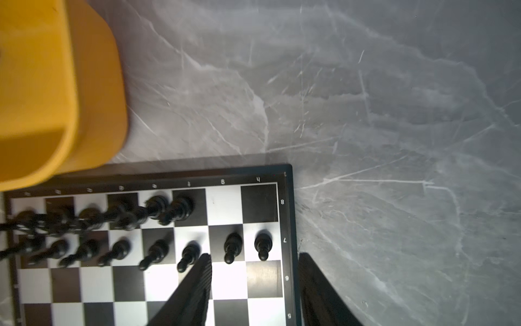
**Question:** If a finger tracing straight across the picture must touch the black pawn at pixel 234,240 before the black chessman at pixel 120,250, does it start from the left or right?
**Answer:** right

**Question:** The arm nudges the black pawn at pixel 234,240 directly toward the black chessman at pixel 120,250. In which image direction does the black pawn at pixel 234,240 move, right or left?
**Answer:** left

